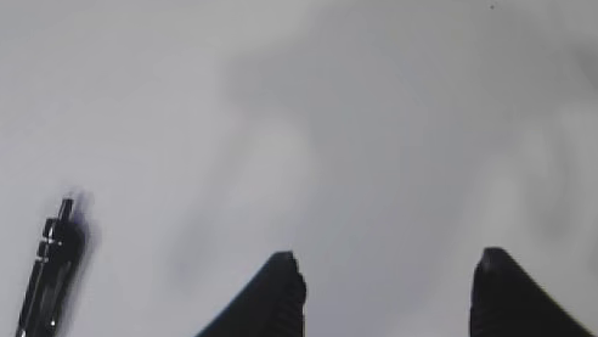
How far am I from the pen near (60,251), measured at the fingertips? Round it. 18cm
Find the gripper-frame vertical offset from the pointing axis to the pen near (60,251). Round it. down by 6cm
